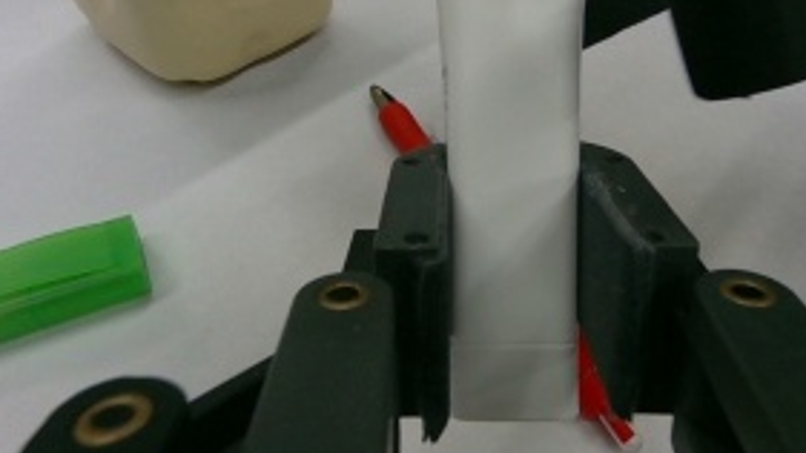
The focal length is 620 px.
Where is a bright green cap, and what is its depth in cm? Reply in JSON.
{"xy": [73, 273], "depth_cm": 16.3}
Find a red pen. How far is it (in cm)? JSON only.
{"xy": [400, 124], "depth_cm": 22.1}
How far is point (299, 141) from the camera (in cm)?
22.5
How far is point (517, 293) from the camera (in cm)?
8.3
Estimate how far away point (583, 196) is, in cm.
8.4
